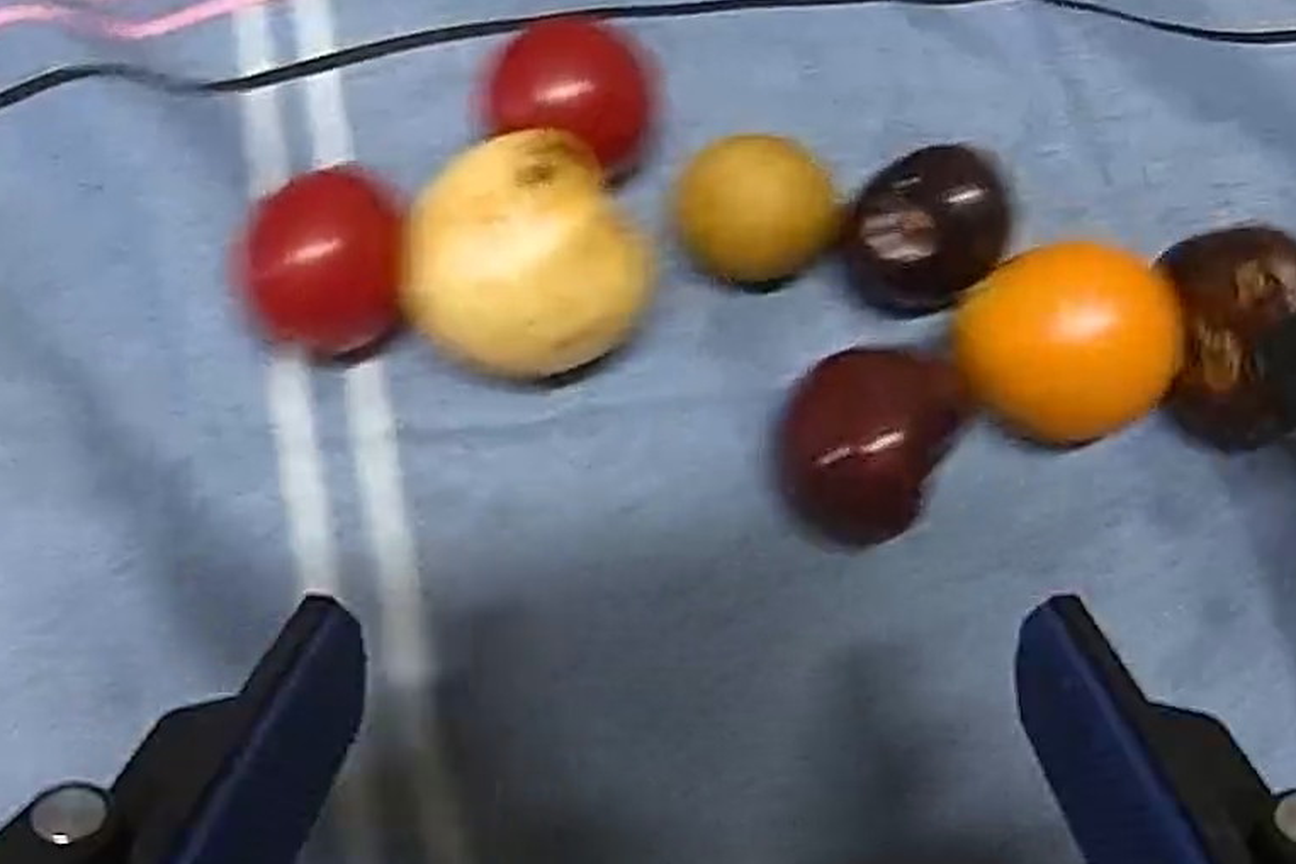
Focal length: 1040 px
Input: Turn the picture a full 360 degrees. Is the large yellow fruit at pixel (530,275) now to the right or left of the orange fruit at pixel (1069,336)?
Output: left
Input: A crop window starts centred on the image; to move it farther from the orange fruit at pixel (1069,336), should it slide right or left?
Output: left
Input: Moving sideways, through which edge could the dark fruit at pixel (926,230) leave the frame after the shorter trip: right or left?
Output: right
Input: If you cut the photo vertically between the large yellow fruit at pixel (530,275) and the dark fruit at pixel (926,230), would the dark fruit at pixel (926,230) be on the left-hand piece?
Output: no
